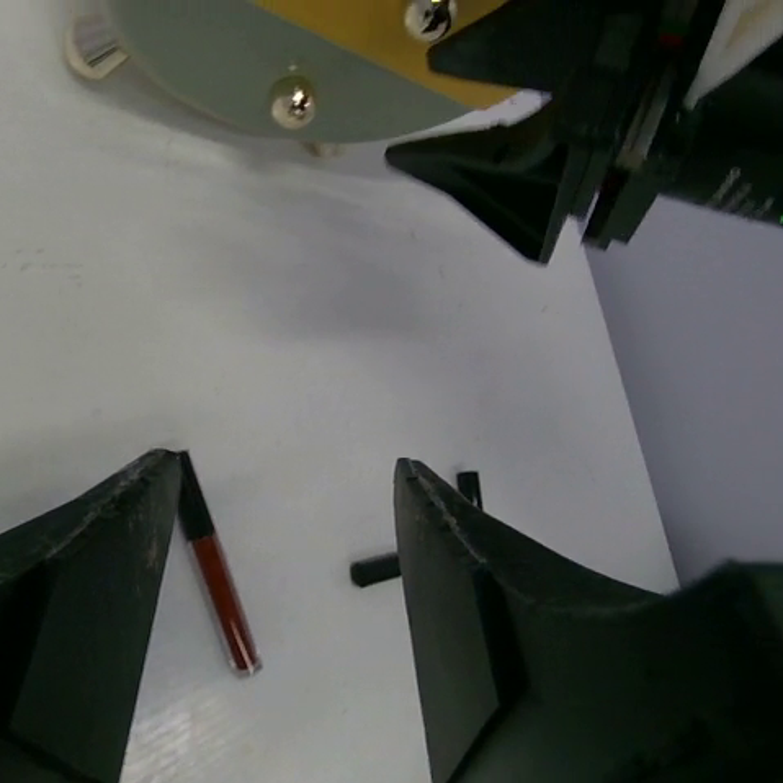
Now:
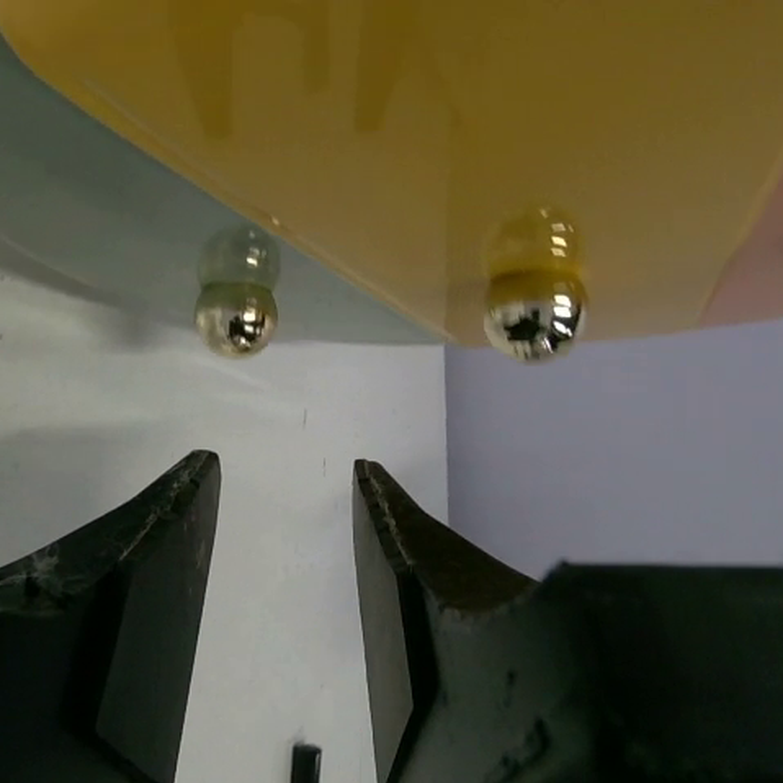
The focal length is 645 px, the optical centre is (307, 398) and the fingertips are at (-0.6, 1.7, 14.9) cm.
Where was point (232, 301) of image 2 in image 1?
[286, 90]
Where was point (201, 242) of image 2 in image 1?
[268, 57]
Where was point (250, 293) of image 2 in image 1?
[295, 81]
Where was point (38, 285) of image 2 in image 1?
[195, 136]
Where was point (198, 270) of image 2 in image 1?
[268, 78]
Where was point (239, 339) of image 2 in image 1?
[295, 111]
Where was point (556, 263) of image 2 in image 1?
out of view
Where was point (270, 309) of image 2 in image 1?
[310, 90]
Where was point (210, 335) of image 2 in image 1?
[278, 113]
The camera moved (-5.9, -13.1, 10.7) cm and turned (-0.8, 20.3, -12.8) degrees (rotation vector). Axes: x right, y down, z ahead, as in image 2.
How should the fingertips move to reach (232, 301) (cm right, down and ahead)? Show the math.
Same point in image 1: (286, 90)
Lens distortion: small
Without the rotation = (286, 90) rotated by (0.8, -20.3, 12.8) degrees = (123, 37)
Shift in y = 37 - 301 = -264 px
Pixels from centre = 37 - 398 = -361 px
Depth = (focal length * move down - pixels from centre * move ahead) / shift = (645 * (-13.1) - (-361) * 10.7) / (-264) = (-8449.5 - (-3862.7)) / (-264) = -4586.8 / (-264) = 17.4 cm
Right of the camera = (x - centre x) * depth / focal length = (232 - 307) * 17.4 / 645 = -2.0 cm
Down from the camera = (y - centre y) * depth / focal length = (301 - 398) * 17.4 / 645 = -2.6 cm
From the fingertips = (right, down, depth) - fingertips = (-2.0, -2.6, 17.4) - (-0.6, 1.7, 14.9) = (-1.4, -4.3, 2.5) cm
Would closing now pinch that exact spot? no
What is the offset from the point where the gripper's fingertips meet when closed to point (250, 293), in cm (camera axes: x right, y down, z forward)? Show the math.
Same point in image 1: (295, 81)
Lens distortion: small
Without the rotation = (295, 81) rotated by (0.8, -20.3, 12.8) degrees = (135, 32)
Shift in y = 32 - 293 = -261 px
Pixels from centre = 32 - 398 = -366 px
Depth = (focal length * move down - pixels from centre * move ahead) / shift = (645 * (-13.1) - (-366) * 10.7) / (-261) = (-8449.5 - (-3916.2)) / (-261) = -4533.3 / (-261) = 17.4 cm
Right of the camera = (x - centre x) * depth / focal length = (250 - 307) * 17.4 / 645 = -1.5 cm
Down from the camera = (y - centre y) * depth / focal length = (293 - 398) * 17.4 / 645 = -2.8 cm
From the fingertips = (right, down, depth) - fingertips = (-1.5, -2.8, 17.4) - (-0.6, 1.7, 14.9) = (-0.9, -4.5, 2.5) cm
Would closing now pinch that exact spot? no
